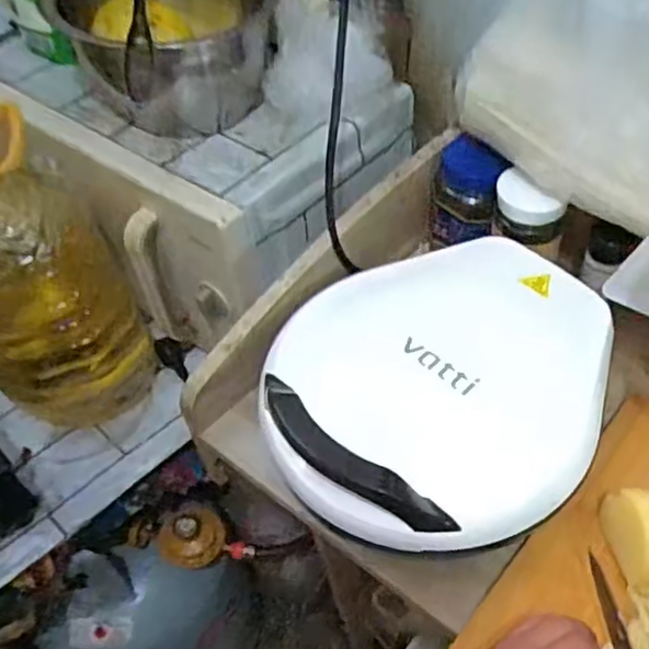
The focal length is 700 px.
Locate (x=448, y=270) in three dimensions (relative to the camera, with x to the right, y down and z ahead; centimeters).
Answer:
(11.4, -4.6, 63.0)

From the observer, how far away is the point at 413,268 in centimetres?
63.5

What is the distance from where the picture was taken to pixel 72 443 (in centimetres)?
84.7

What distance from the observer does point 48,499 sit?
80.8cm

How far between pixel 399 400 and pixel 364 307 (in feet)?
0.333

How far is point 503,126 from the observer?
62.4 centimetres

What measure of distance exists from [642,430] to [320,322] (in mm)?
294

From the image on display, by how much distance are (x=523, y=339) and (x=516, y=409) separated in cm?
7.1

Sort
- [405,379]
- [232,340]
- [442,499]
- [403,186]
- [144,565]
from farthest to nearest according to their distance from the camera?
[144,565] → [403,186] → [232,340] → [405,379] → [442,499]

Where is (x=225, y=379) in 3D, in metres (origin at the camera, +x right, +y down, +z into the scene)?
(-0.080, 0.052, 0.629)

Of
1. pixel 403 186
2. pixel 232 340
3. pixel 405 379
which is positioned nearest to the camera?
pixel 405 379

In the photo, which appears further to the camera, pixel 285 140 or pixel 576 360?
pixel 285 140

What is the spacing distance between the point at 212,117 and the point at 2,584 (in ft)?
1.695

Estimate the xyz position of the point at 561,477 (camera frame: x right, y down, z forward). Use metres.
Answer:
(0.183, 0.117, 0.509)

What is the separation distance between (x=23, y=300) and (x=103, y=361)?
0.121 m

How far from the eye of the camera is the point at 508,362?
55.5 cm

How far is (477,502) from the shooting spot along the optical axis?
0.490 meters

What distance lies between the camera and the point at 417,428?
51.1 centimetres

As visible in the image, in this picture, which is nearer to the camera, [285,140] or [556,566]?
[556,566]

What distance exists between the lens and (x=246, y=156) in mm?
756

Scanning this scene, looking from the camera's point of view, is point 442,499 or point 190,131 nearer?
point 442,499

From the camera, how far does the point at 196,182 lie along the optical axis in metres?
0.731

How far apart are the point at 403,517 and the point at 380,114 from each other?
18.73 inches
